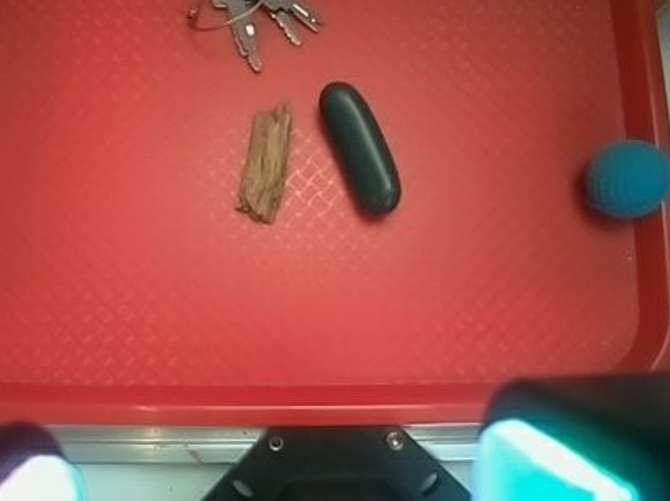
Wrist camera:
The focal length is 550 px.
Q: distance camera the brown wood chip at [264, 163]
Give it in m. Roughly is fine.
A: about 0.28 m
Q: Of the spot at [70, 352] and the spot at [489, 69], is the latter farther from the camera? (yes/no)
A: yes
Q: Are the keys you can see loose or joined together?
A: They are joined together on a wire ring.
Q: Quick sanity check: the red tray at [277, 362] more than 0.1 m out from the camera? (yes/no)
A: yes
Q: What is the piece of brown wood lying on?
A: The red tray
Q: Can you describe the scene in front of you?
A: I'm looking down at a red tray with a textured floor. A bunch of metal keys, a rough piece of brown wood, a dark rounded oblong object and a blue ball are spread out across it. Parts of my gripper show along the bottom edge of the view.
